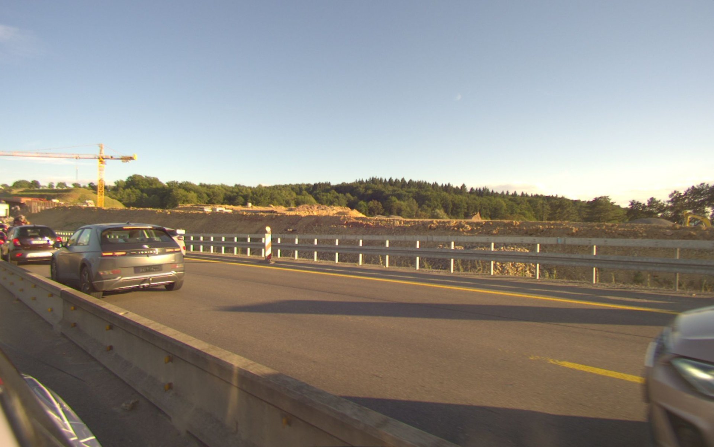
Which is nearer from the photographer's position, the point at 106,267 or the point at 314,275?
the point at 106,267

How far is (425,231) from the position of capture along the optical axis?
68.9 ft

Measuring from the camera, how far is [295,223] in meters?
29.8

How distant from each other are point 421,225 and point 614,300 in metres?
14.5

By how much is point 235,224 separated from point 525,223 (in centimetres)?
2589

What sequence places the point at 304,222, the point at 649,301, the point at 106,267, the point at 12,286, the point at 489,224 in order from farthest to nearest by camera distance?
the point at 304,222 > the point at 489,224 > the point at 12,286 > the point at 649,301 > the point at 106,267

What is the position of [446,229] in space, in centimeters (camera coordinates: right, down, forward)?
(523, 37, 2047)

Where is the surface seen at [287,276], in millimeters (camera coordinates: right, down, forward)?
(-1959, 1590, 11296)

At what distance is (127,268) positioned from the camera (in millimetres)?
6669

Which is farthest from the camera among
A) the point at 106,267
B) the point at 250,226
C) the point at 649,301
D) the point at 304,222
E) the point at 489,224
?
the point at 250,226

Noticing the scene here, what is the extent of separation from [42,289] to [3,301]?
9.63 feet

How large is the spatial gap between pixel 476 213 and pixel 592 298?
97.9 feet

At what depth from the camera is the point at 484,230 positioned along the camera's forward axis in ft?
63.1

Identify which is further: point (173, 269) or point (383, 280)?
point (383, 280)

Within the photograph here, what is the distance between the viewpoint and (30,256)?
14198 mm

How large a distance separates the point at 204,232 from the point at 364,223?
18936 millimetres

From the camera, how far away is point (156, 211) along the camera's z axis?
53.8 meters

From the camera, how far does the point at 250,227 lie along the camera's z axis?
3331cm

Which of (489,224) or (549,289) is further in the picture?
(489,224)

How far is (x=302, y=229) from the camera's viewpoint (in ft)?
91.2

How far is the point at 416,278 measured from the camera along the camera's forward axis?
1066 cm

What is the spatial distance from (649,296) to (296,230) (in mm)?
22892

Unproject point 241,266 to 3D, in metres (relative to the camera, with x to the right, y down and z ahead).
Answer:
(-4.36, 1.69, 14.72)
